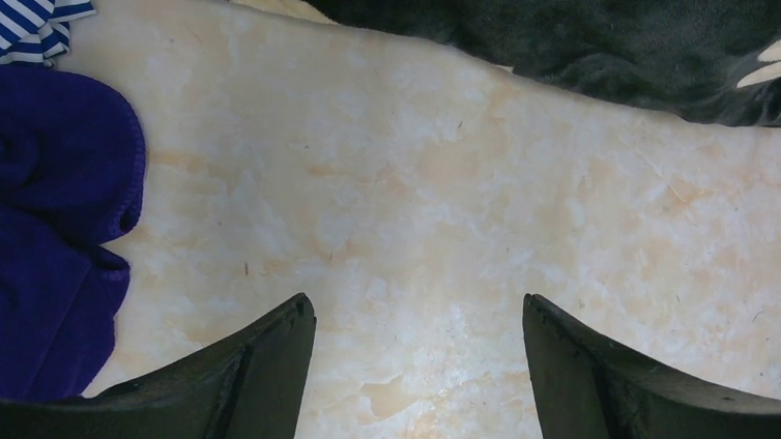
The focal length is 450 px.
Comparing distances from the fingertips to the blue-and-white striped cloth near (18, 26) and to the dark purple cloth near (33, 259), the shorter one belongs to the dark purple cloth.
